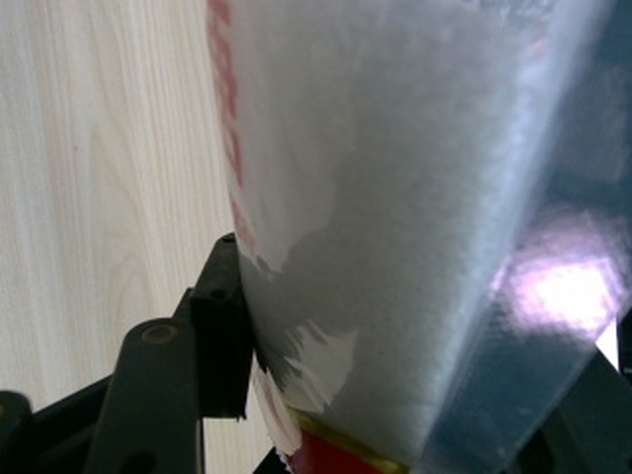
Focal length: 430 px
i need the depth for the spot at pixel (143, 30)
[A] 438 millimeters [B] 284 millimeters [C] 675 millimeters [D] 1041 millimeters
[B]

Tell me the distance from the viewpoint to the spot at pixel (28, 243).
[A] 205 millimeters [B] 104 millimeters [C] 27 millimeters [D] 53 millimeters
[A]

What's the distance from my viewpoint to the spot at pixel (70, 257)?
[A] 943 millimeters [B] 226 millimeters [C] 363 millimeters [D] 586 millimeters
[B]

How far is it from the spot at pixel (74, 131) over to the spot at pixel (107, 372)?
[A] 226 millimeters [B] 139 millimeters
[B]

